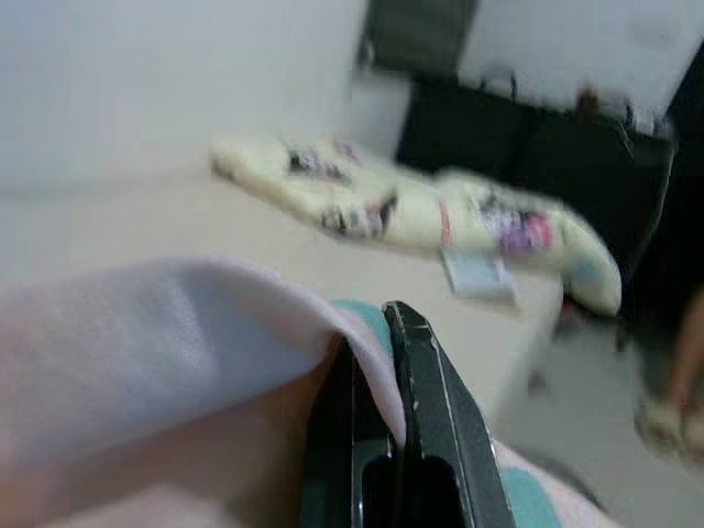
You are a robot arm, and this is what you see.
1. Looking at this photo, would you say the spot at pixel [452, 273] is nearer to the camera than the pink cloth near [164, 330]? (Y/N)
N
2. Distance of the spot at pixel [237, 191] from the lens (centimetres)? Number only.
103.4
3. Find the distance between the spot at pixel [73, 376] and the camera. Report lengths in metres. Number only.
0.068
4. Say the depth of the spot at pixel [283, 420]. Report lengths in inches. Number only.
3.0
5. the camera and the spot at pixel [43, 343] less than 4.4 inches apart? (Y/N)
Y
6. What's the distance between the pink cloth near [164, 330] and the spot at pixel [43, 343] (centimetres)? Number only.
1.7
